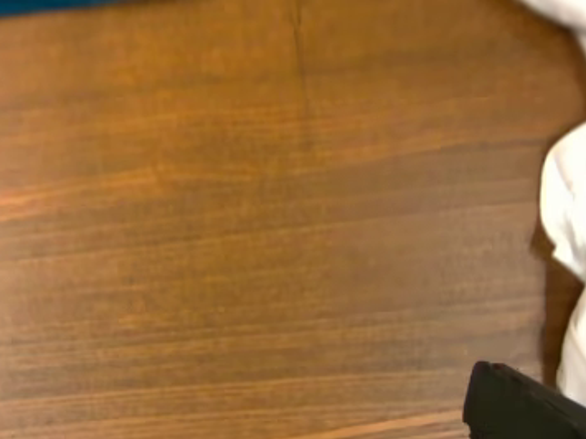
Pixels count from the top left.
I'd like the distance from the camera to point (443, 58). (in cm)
It's 27.2 centimetres away.
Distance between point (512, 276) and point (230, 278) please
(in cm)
Looks like 13.3 centimetres.
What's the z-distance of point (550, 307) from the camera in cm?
Roughly 27.1 centimetres.
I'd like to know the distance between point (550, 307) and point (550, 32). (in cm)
My estimate is 13.5 centimetres.
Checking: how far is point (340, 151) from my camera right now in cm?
About 26.2 centimetres.
